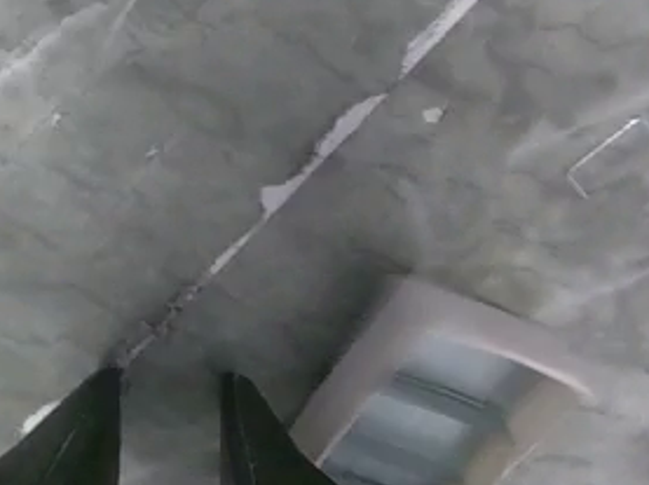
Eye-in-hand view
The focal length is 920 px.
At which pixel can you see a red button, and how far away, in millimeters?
red button not found
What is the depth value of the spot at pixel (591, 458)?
roughly 170 millimeters
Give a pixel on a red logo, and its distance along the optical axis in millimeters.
red logo not visible
